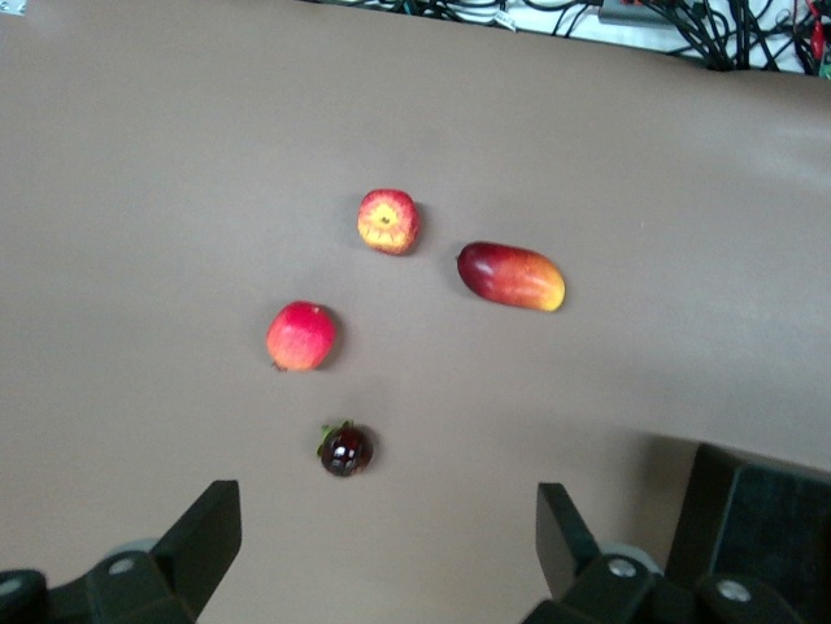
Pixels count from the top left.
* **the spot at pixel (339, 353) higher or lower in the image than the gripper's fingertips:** higher
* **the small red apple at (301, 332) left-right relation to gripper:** left
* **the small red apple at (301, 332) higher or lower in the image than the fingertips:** higher
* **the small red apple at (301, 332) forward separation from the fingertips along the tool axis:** 39.1 cm
